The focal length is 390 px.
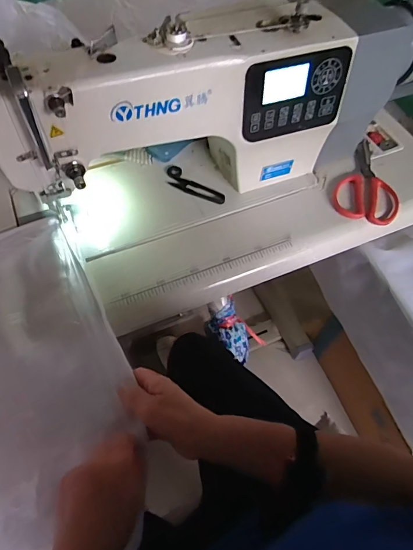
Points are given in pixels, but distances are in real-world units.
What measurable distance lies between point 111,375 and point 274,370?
95.6 centimetres

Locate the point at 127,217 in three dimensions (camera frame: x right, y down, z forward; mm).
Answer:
(-122, -90, 610)

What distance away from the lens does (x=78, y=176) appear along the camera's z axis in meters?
0.48

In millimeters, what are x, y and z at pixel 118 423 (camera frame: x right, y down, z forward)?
(-101, 171, 450)

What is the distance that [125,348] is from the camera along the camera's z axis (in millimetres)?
1183

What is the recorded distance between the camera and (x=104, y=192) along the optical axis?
2.067 feet

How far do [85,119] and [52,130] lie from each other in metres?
0.04

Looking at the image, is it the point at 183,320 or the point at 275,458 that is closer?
the point at 275,458

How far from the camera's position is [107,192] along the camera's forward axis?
63.0 centimetres

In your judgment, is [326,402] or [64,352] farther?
[326,402]

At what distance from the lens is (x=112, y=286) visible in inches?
21.06

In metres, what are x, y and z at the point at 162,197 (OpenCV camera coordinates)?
(-0.071, -0.125, 0.630)

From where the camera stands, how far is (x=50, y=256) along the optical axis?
558mm

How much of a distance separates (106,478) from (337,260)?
0.77 m

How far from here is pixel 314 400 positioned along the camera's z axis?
1270 millimetres

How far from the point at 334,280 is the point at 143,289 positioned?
643 mm

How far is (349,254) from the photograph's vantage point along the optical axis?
922mm

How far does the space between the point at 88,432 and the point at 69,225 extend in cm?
30.2

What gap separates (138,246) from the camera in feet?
1.91

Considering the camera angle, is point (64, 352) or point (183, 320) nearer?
point (64, 352)

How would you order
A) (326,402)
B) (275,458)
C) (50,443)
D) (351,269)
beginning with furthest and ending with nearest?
(326,402), (351,269), (50,443), (275,458)

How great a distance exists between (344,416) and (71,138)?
1131 mm

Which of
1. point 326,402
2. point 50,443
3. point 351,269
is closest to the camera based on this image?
point 50,443
